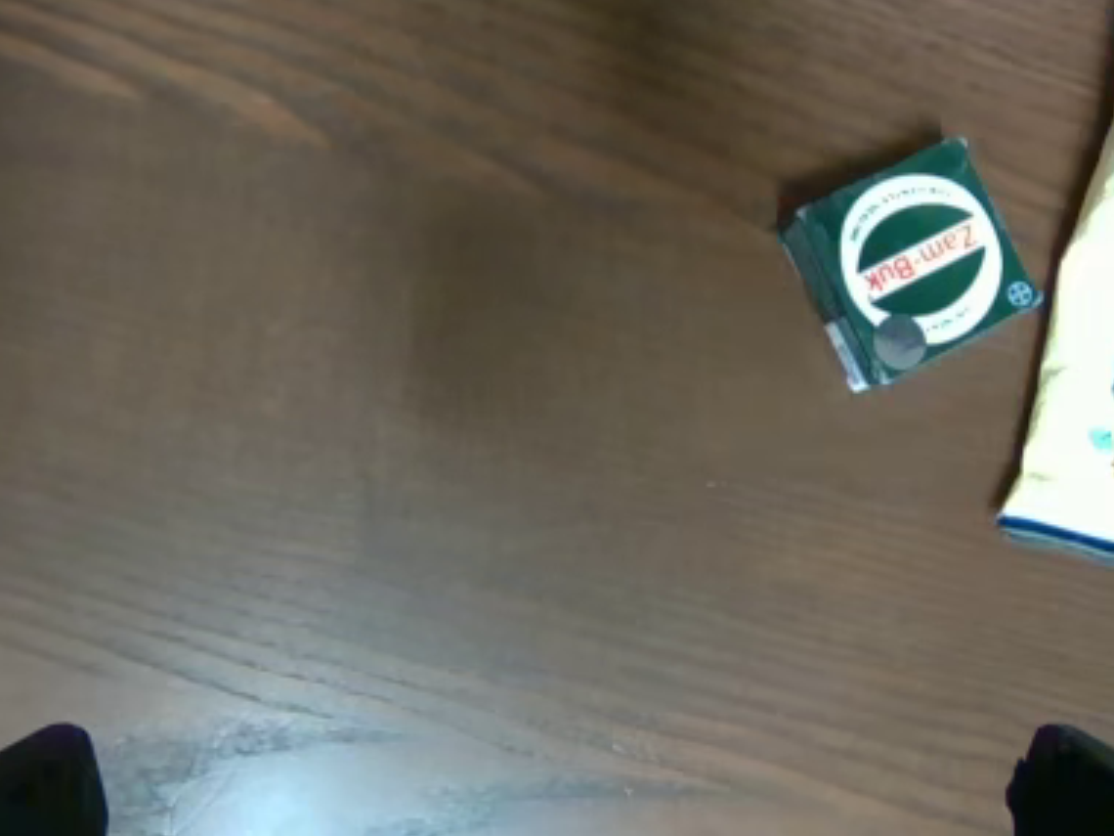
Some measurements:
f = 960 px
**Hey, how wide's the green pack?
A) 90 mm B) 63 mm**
B)

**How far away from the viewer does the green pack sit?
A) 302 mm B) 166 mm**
A)

